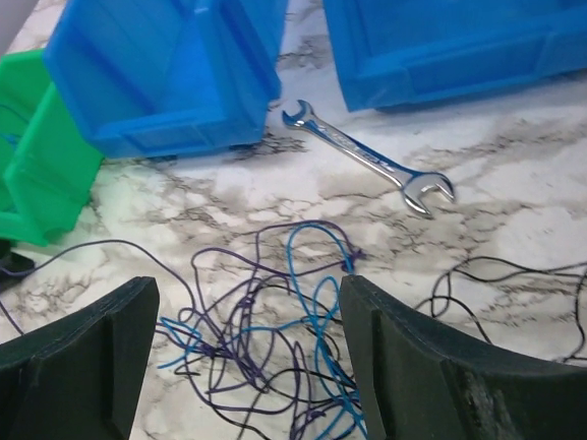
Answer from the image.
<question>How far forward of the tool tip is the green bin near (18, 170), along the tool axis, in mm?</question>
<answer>164 millimetres.</answer>
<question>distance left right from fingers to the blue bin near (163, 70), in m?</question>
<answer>0.095 metres to the left.</answer>
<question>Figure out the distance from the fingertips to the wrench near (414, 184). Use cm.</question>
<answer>15.6 centimetres.</answer>
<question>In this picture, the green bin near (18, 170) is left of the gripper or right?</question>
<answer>Left.</answer>
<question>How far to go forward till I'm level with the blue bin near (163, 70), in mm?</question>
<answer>308 millimetres.</answer>
